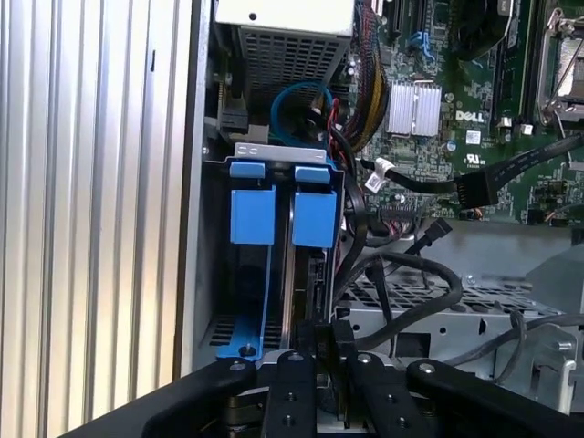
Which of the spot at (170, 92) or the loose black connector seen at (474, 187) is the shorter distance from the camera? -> Should be the loose black connector seen at (474, 187).
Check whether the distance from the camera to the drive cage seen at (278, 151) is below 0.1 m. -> No
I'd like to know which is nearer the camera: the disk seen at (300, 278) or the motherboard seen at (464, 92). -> The disk is the nearer one.
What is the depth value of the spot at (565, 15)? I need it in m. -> Its depth is about 0.313 m.
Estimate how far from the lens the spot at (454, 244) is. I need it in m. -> Maybe 0.337 m.
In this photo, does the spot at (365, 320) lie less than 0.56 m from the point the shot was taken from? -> Yes
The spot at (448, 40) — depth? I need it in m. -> It's about 0.309 m away.
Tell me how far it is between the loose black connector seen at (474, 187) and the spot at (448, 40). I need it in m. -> Estimated: 0.232 m.
